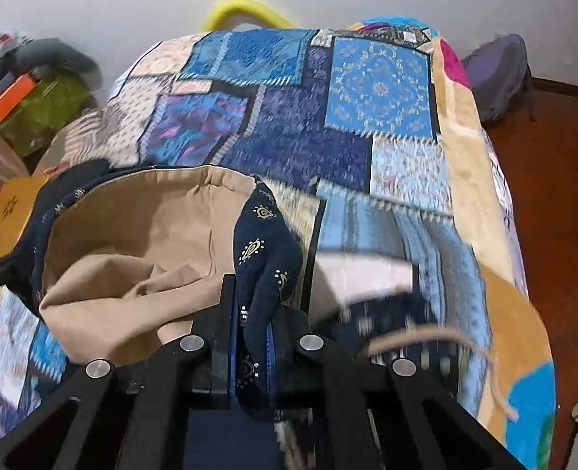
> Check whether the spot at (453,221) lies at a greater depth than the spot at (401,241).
yep
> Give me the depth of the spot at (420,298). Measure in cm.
23
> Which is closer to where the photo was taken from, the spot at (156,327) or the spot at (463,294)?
spot at (156,327)
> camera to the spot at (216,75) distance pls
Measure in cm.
51
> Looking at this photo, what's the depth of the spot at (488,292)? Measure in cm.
24
